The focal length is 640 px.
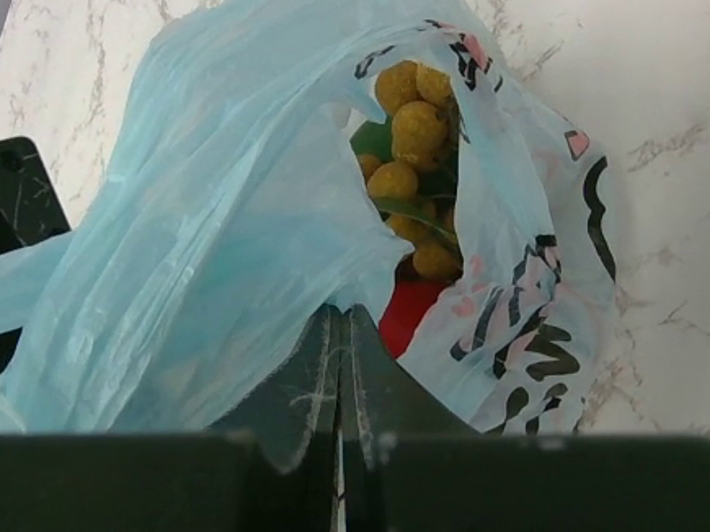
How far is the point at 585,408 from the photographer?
311 mm

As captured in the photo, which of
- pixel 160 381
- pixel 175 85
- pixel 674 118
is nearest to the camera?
pixel 160 381

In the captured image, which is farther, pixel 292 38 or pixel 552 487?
pixel 292 38

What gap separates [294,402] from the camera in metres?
0.090

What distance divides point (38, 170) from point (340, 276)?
0.133 metres

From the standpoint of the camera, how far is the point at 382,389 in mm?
95

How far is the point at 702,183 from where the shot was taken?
0.986 feet

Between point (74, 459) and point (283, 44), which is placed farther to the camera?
point (283, 44)

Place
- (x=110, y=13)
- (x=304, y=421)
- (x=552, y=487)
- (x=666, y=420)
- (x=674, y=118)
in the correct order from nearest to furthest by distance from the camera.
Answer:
(x=552, y=487) < (x=304, y=421) < (x=666, y=420) < (x=674, y=118) < (x=110, y=13)

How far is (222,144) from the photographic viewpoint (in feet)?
0.479

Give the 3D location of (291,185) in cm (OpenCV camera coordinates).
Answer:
(-1.5, -1.9, 14.8)

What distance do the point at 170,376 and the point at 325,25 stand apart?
0.340ft

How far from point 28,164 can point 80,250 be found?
0.338 ft

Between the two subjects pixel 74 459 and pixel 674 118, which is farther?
pixel 674 118

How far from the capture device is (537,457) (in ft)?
0.111

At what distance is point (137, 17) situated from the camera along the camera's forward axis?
2.005ft

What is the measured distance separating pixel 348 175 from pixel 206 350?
0.174 feet

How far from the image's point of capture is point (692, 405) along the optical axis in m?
0.287

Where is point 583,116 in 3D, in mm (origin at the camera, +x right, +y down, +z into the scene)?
(123, -80, 339)

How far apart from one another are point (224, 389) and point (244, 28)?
9.7 centimetres

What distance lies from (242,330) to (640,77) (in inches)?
10.90

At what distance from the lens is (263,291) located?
0.144 meters

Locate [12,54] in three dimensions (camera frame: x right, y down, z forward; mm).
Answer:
(-418, -257, 755)
